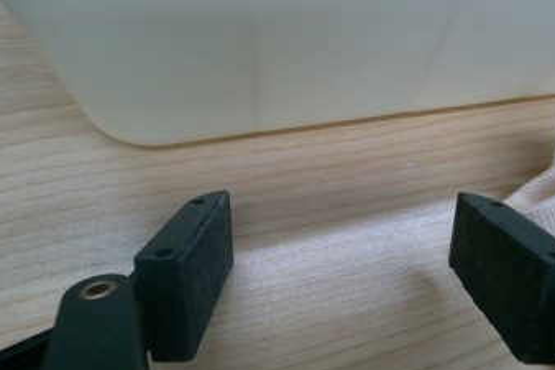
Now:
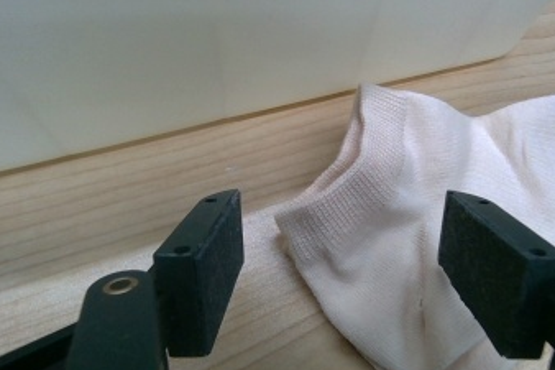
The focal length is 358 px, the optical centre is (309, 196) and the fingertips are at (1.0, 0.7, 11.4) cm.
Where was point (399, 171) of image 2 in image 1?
out of view
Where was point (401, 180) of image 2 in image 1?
out of view
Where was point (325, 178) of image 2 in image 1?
[539, 185]
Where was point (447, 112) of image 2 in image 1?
out of view
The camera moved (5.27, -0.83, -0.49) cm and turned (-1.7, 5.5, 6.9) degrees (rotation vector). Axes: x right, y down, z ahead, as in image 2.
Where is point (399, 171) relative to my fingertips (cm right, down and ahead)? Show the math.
In image 1: out of view, so can't triangulate
Estimated depth ≈ 11.9 cm
Right of the camera = (x - centre x) * depth / focal length = (399 - 309) * 11.9 / 358 = 3.0 cm
Down from the camera = (y - centre y) * depth / focal length = (171 - 196) * 11.9 / 358 = -0.8 cm
From the fingertips = (right, down, depth) - fingertips = (3.0, -0.8, 11.9) - (1.0, 0.7, 11.4) = (2.0, -1.5, 0.5) cm
If I closed now, would that point be between the fingertips? maybe
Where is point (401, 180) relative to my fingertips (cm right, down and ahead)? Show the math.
In image 1: out of view, so can't triangulate
Estimated depth ≈ 11.9 cm
Right of the camera = (x - centre x) * depth / focal length = (401 - 309) * 11.9 / 358 = 3.1 cm
Down from the camera = (y - centre y) * depth / focal length = (180 - 196) * 11.9 / 358 = -0.5 cm
From the fingertips = (right, down, depth) - fingertips = (3.1, -0.5, 11.9) - (1.0, 0.7, 11.4) = (2.1, -1.2, 0.5) cm
If I closed now, would that point be between the fingertips? maybe
